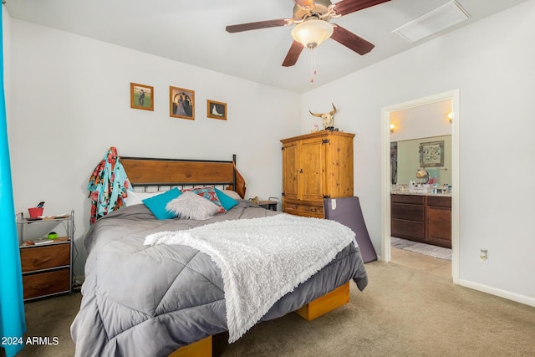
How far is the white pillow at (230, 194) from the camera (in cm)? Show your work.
Endpoints: (221, 190), (243, 198)
Physical span ≈ 32.3 cm
Apparent span = √((243 − 221)² + (198 − 190)²) = 23 px
Focal length ≈ 260 px
Distance = focal length × physical span ÷ apparent span = 260 × 32.3 ÷ 23 = 365.1 cm
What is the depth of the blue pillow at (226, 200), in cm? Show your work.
Endpoints: (214, 189), (238, 204)
Physical span ≈ 33.8 cm
Apparent span = √((238 − 214)² + (204 − 189)²) = 28 px
Distance = focal length × physical span ÷ apparent span = 260 × 33.8 ÷ 28 = 313.9 cm
